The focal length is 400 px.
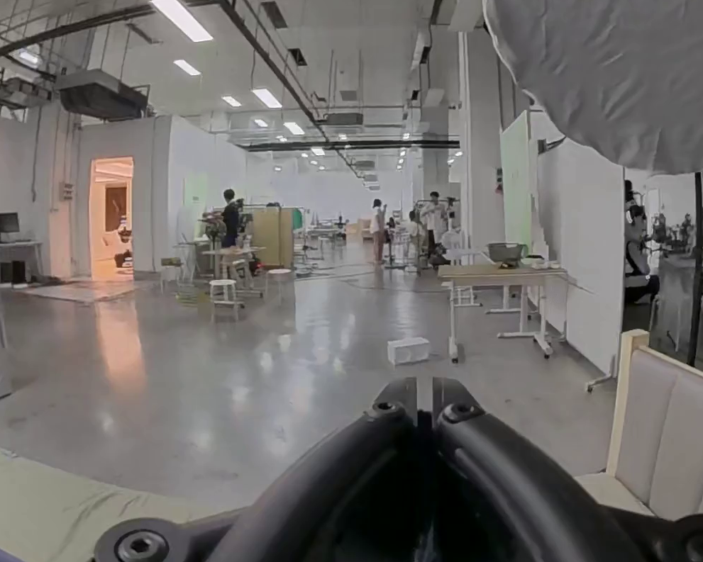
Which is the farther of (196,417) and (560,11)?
(196,417)

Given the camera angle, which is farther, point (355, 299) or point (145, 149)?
point (145, 149)

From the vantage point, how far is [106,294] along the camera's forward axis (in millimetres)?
5700

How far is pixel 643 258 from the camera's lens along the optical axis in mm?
4104

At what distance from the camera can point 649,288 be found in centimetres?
399.4

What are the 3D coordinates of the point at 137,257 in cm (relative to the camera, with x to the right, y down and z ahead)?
(-394.2, -28.7, 682.1)

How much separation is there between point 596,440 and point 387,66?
8030mm

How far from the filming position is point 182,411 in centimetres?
244.6

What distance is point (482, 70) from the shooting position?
5.30m

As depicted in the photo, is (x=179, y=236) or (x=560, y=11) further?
(x=179, y=236)

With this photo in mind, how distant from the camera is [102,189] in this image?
6.83 meters

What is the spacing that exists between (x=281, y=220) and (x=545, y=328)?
4.90m

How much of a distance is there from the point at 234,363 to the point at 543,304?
2.82 m

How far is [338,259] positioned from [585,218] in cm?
522.9

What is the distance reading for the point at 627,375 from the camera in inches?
30.78

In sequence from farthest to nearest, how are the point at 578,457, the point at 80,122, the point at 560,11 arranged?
the point at 80,122, the point at 578,457, the point at 560,11

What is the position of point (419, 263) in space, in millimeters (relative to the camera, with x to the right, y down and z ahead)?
(1220, -310, 7177)

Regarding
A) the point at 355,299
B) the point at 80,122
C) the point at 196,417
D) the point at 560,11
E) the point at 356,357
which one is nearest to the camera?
the point at 560,11

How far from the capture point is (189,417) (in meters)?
2.37

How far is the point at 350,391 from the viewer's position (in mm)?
2755

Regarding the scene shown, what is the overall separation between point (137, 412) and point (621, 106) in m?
2.88

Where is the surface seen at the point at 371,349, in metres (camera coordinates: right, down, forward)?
(0.169, 0.620, 3.646)

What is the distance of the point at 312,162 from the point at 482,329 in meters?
4.93
